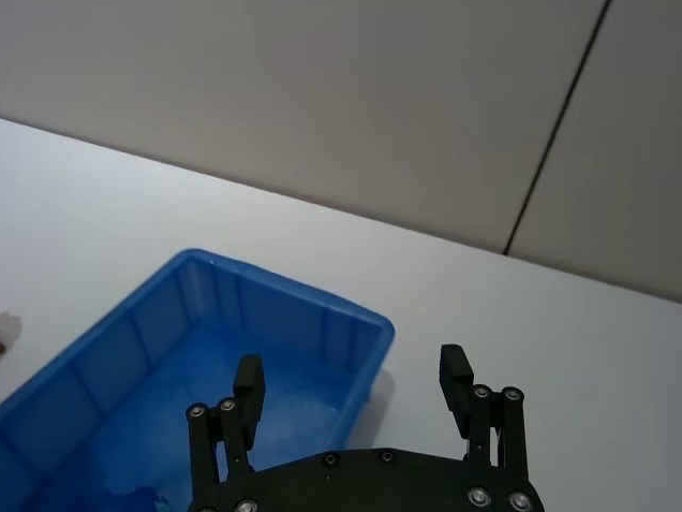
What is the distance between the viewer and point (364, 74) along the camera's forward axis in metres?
0.412

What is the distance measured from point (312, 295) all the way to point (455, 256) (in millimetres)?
216

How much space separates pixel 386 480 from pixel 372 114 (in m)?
0.385

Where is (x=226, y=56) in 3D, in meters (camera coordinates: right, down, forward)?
(-0.122, -0.213, 0.446)

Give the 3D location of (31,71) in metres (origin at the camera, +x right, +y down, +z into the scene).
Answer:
(-0.405, -0.242, 0.546)

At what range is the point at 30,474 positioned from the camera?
0.244 meters

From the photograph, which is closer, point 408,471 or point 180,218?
point 408,471

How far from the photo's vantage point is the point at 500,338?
1.247 ft

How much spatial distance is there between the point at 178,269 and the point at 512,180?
32.6 centimetres

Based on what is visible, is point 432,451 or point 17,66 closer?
point 432,451

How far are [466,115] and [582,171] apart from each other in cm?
12.1

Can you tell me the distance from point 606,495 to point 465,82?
1.127 feet

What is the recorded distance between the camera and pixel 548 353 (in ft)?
1.220

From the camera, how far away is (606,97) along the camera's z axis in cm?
35.5

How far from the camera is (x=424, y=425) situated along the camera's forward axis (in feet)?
1.025

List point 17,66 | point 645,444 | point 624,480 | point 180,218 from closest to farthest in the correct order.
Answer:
point 624,480 < point 645,444 < point 180,218 < point 17,66

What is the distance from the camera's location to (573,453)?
12.01 inches

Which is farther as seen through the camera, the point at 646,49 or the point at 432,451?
the point at 646,49

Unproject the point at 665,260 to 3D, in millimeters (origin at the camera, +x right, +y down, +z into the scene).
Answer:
(324, 4, 419)

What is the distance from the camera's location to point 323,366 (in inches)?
13.26

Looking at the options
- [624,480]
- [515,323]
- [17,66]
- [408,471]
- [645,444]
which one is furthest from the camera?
[17,66]

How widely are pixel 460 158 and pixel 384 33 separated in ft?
0.459

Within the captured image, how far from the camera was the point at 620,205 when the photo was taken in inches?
15.87
